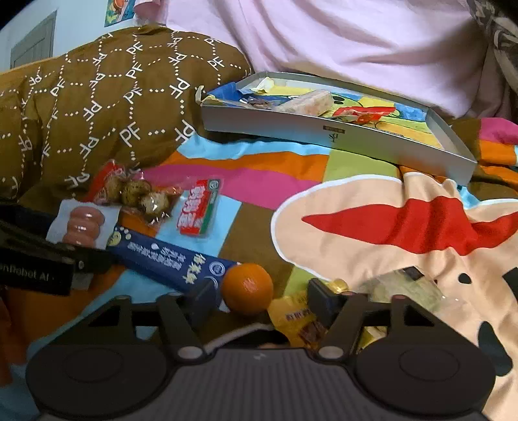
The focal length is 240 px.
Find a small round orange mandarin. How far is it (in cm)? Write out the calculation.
Pixel: (247, 287)
Endpoints: (220, 289), (273, 289)
Size in the image = 273 - 220 = 53 px
Actual size ≈ 3.4 cm
Depth = focal length × actual size / size in the image = 240 × 3.4 / 53 = 15.4 cm
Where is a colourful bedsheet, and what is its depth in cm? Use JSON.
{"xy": [301, 211], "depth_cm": 21.4}
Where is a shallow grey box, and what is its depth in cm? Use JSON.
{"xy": [454, 163], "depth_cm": 19.6}
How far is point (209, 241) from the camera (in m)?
0.196
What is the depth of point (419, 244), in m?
0.179
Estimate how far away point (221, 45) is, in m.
0.346
